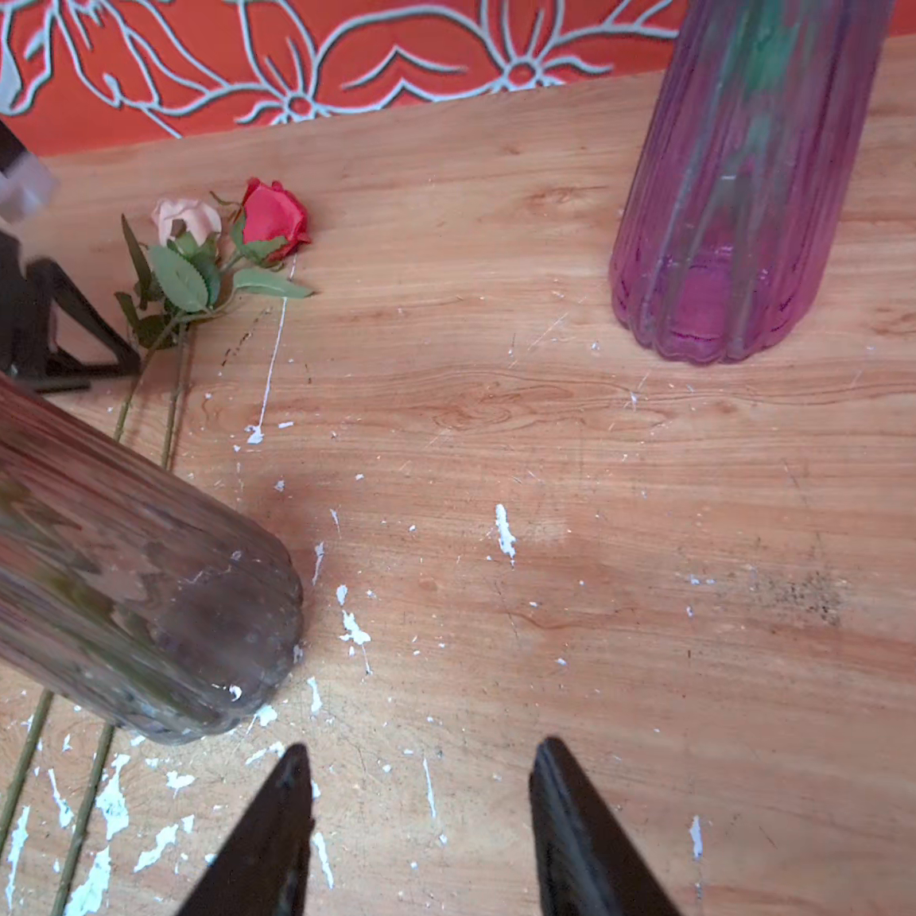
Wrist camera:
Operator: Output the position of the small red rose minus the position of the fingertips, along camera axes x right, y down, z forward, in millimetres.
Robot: (-111, -226, 312)
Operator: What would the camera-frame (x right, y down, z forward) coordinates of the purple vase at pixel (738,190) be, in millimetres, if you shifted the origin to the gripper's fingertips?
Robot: (138, -161, 139)
